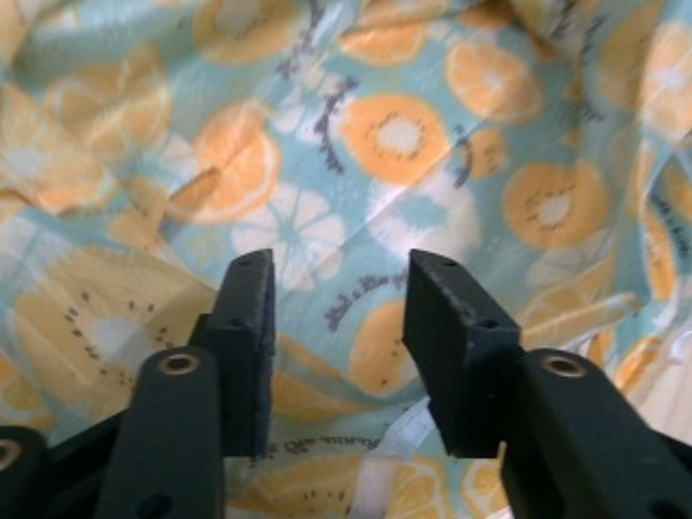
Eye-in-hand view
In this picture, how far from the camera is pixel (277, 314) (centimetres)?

15.9 cm.

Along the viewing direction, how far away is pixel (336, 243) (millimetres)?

175 mm.

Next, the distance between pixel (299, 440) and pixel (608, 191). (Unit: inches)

6.0 in.

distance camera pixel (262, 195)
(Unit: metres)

0.173 m.

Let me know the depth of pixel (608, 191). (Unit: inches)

7.7 in.

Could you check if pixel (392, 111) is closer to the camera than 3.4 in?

Nope.

